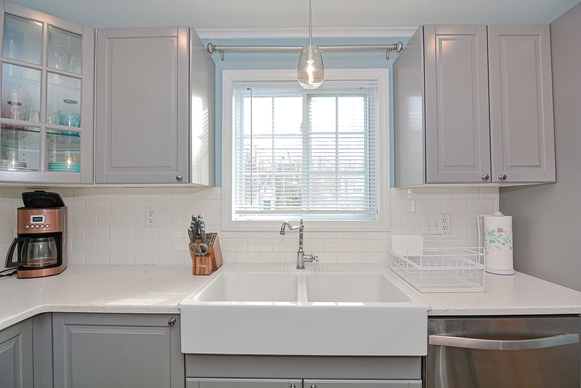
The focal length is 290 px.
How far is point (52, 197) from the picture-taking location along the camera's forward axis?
1611 mm

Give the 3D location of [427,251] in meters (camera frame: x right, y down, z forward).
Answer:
(0.85, 0.36, 1.82)

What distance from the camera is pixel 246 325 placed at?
1.12 m

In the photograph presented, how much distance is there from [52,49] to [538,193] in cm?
258

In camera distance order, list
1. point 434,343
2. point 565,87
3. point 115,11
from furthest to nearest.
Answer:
point 115,11 > point 565,87 > point 434,343

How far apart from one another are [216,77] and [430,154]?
1361 millimetres

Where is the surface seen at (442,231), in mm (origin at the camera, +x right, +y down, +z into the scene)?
(940, 232, 1813)

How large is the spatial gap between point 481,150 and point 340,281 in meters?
0.98

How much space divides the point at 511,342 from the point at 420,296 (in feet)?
1.17

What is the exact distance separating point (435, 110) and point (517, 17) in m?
0.87

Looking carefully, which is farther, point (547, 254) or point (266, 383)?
point (547, 254)

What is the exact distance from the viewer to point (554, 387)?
3.77 ft

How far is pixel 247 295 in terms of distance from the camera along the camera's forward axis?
5.34ft

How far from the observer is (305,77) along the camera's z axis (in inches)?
45.1

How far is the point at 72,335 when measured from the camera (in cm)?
118

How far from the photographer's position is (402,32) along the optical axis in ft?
5.95

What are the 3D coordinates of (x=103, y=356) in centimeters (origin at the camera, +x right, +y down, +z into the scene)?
(-75, 65, 117)

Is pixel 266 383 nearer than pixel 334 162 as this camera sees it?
Yes

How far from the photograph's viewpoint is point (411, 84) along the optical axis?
5.19 ft

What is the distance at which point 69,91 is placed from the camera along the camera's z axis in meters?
1.49

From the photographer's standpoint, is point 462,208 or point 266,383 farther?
point 462,208

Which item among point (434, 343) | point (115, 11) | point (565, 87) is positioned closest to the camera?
point (434, 343)

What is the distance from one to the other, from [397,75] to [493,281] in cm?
124
